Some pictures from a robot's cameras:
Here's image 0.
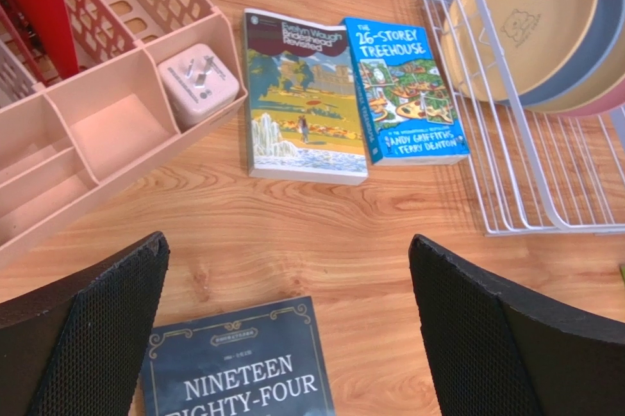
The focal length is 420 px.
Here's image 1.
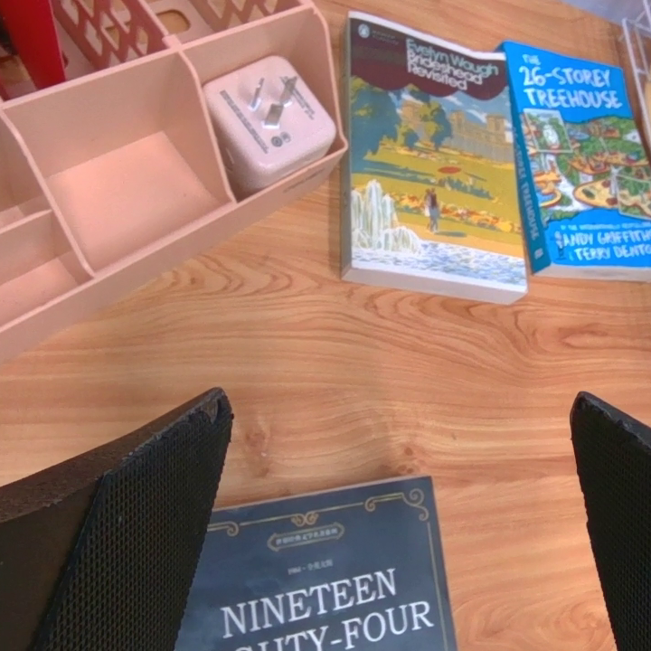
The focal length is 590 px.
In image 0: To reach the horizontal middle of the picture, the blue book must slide left.
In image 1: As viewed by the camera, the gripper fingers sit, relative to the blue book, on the left.
